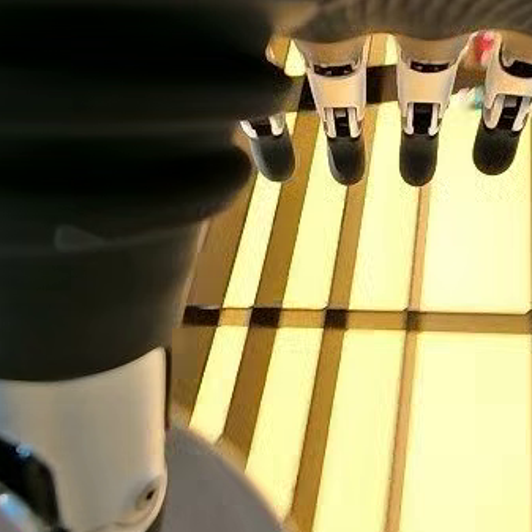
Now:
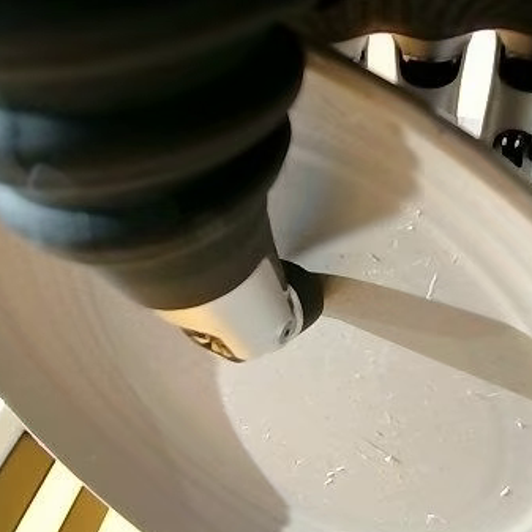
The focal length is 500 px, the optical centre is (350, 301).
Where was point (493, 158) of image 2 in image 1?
moved
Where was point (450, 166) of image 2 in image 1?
moved
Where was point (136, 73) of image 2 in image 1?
on the gripper
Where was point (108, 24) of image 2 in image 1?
on the gripper
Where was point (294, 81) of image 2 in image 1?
on the gripper
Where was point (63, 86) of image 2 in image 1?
on the gripper
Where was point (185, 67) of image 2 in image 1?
on the gripper
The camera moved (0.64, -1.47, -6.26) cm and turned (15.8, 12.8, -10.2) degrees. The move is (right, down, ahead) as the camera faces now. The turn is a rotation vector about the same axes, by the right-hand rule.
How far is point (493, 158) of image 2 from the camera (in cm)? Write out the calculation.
Match in image 1: it moved, so can't triangulate
Depth ≈ 6.7 cm
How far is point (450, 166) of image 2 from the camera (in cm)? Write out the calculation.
Match in image 1: it moved, so can't triangulate
Depth ≈ 6.9 cm
